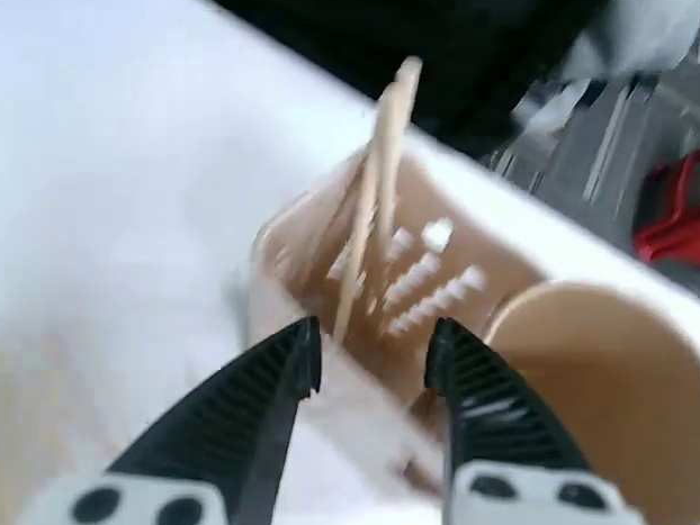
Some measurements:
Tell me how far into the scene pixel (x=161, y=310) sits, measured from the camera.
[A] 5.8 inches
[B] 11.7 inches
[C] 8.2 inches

[B]

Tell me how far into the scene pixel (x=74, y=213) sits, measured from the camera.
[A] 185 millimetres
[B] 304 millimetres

[B]

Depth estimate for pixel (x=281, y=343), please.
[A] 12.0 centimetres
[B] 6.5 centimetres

[A]

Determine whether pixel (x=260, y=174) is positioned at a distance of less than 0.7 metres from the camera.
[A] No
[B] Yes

[B]

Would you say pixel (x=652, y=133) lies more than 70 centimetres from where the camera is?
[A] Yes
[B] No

[A]

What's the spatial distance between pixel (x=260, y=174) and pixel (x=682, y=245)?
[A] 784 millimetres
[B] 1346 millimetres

[B]

